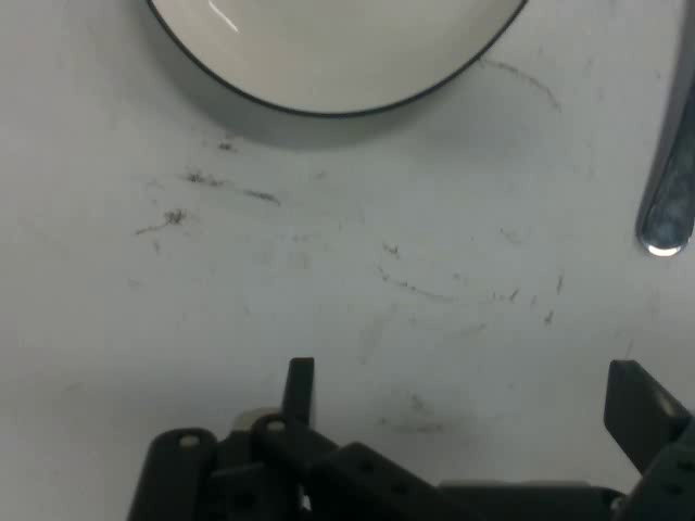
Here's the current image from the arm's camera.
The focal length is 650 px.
the spot at pixel column 609, row 345 camera distance: 29.6 cm.
depth to the spot at pixel column 317, row 91: 27.9 cm.
camera-to-spot at pixel column 189, row 74 distance: 30.0 cm.
depth reading for the spot at pixel column 481, row 293: 30.0 cm.
the spot at pixel column 566, row 36 depth: 27.6 cm.
